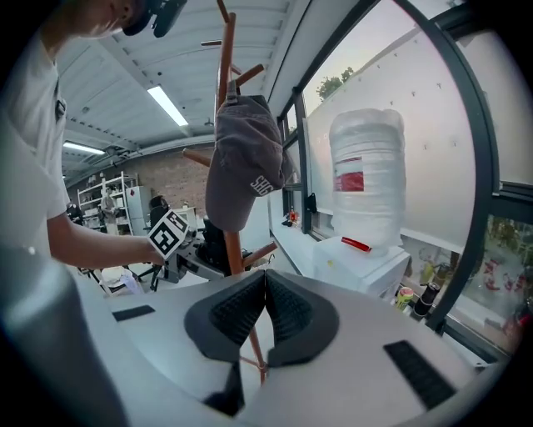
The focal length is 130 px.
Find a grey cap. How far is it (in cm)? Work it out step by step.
Position in the image: (245, 169)
Edges: (214, 154), (281, 164)
Span in the image = √((281 − 214)² + (164 − 154)²) = 68 px
True span ≈ 10.1 cm
Distance = focal length × true span ÷ span in the image = 130 × 10.1 ÷ 68 = 19.3 cm
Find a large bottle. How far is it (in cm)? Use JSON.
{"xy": [367, 144], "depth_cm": 27.0}
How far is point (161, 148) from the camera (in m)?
2.731
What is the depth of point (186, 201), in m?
3.345
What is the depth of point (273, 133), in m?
0.180
